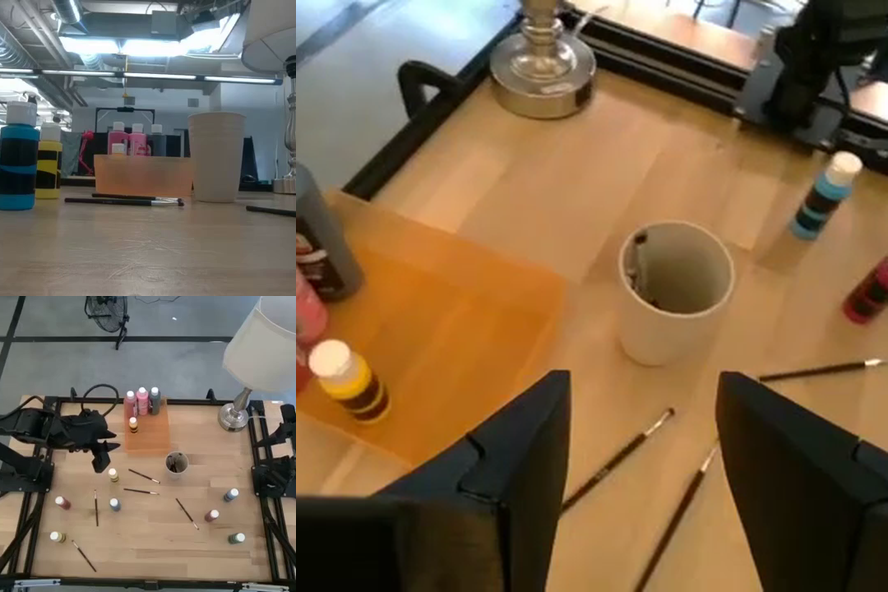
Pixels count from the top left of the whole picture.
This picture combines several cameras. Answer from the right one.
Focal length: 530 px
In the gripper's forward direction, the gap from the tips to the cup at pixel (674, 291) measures 0.342 metres.
